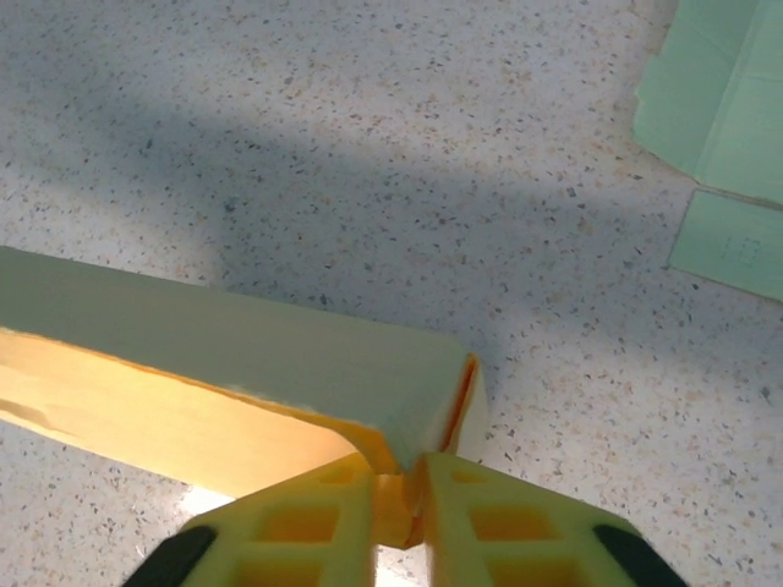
If the hand sits mid-frame, which side of it, right or left, has less room to spare because of the pale green cardboard blank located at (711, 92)? Right
Is there more horizontal room between the pale green cardboard blank and the left edge of the photo than between it and the right edge? Yes
